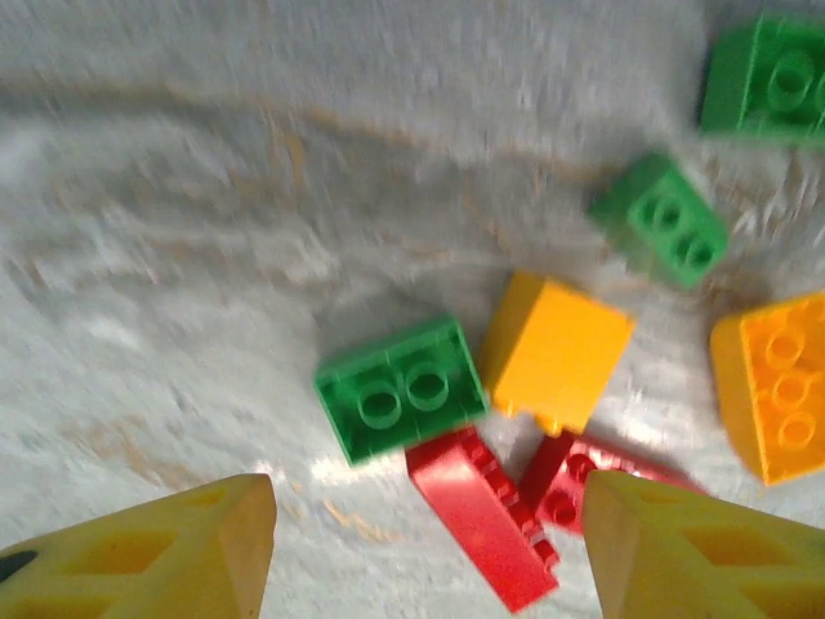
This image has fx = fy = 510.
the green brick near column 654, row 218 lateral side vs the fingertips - Right
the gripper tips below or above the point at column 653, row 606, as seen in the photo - Above
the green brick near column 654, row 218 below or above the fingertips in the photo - Above
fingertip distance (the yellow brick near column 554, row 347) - 7.2 centimetres
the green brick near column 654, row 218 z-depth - 14.5 centimetres
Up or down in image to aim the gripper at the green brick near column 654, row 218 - Up
